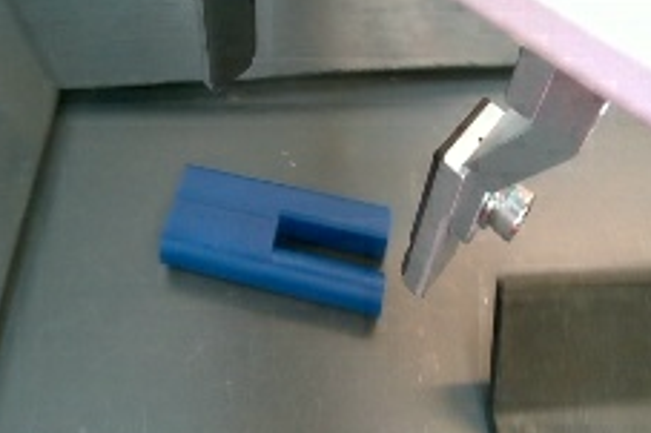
- Okay, and how long is the blue block? (Unit: cm)
- 9.7 cm
- From where this photo was taken, how far away is the blue block? (Unit: cm)
- 21.3 cm
